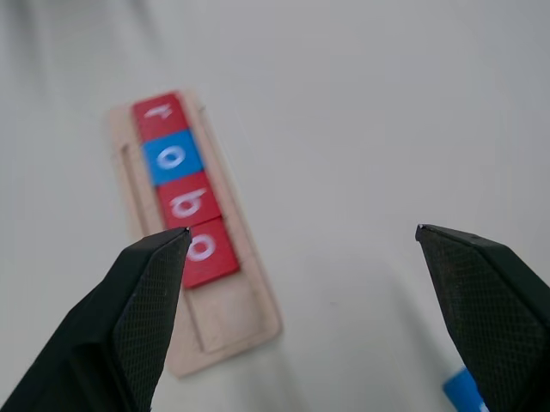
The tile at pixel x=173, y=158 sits 9 inches from the camera.
